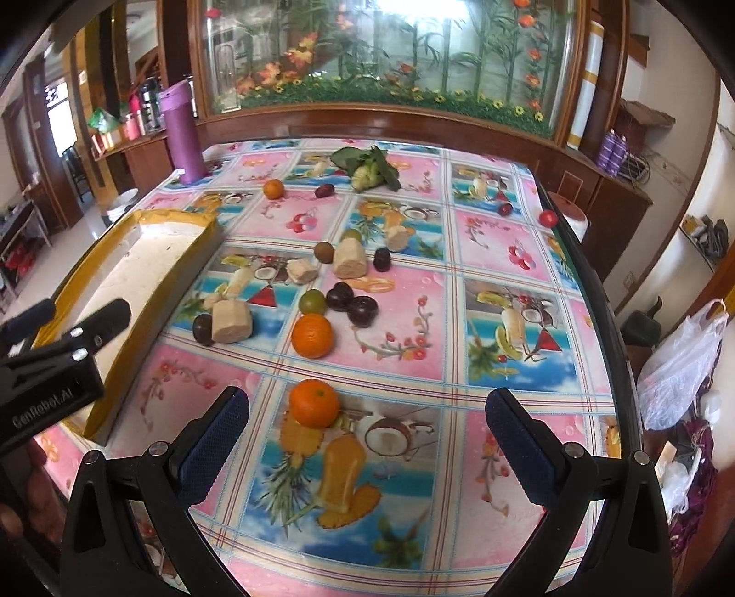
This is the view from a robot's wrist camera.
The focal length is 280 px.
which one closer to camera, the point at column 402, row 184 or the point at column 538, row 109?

The point at column 402, row 184.

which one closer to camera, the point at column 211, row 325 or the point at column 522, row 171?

The point at column 211, row 325.

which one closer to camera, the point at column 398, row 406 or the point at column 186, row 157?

The point at column 398, row 406.

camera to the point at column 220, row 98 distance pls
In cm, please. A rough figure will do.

104 centimeters.

